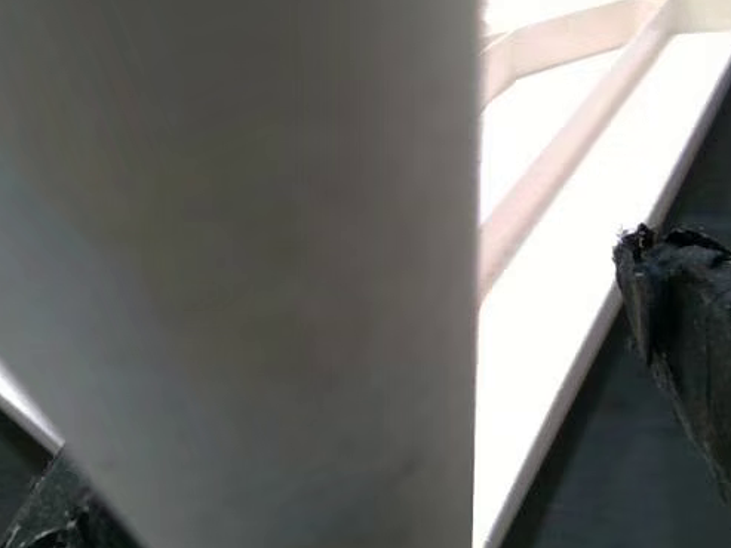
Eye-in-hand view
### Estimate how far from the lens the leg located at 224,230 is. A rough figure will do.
62mm.

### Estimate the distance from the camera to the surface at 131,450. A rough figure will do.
64mm.

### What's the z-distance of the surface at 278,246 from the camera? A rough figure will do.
65mm.

